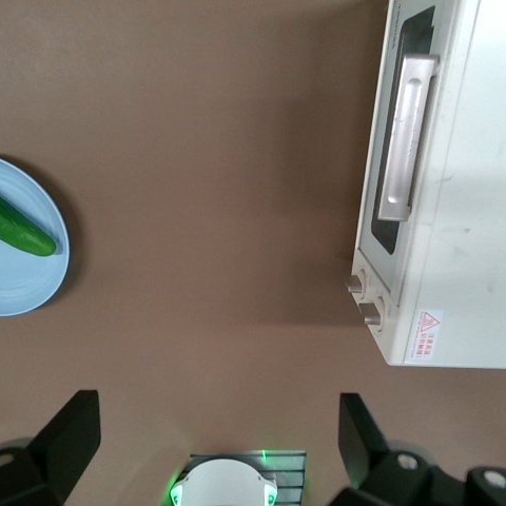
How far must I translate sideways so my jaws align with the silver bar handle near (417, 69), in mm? right 137
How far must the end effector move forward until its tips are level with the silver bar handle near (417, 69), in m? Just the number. 0.183
